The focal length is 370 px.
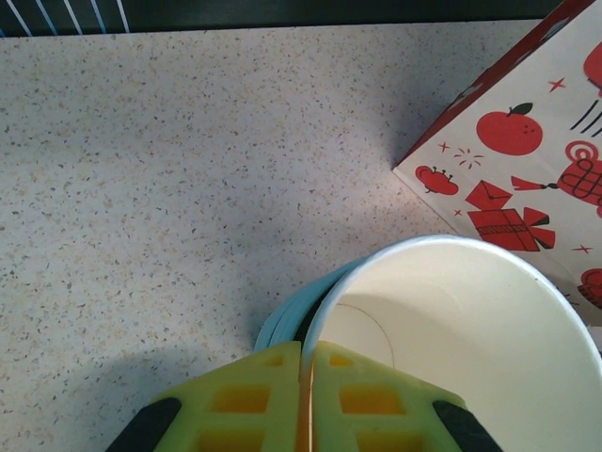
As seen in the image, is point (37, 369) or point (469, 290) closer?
point (469, 290)

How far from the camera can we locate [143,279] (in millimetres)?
265

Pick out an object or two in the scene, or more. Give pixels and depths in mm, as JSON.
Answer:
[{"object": "top cup", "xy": [451, 330], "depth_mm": 137}]

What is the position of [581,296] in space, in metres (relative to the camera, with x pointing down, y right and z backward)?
(0.056, 0.223, -0.288)

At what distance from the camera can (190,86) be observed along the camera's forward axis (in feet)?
1.022

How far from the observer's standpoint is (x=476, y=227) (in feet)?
1.041

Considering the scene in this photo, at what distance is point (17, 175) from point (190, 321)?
164 millimetres

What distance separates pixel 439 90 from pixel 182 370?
349 millimetres

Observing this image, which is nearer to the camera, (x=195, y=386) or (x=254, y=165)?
(x=195, y=386)

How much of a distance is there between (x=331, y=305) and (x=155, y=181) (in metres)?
0.238

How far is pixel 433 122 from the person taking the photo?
336 mm

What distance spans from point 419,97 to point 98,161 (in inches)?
11.71

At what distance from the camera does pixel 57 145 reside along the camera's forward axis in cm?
27.5

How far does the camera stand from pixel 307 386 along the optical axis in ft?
0.265

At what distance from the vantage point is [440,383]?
0.147 meters

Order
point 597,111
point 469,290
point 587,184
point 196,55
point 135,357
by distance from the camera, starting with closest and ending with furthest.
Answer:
point 469,290
point 597,111
point 587,184
point 135,357
point 196,55

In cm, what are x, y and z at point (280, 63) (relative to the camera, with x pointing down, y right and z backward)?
(-15.0, -1.9, -33.8)

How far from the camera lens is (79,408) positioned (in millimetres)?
236
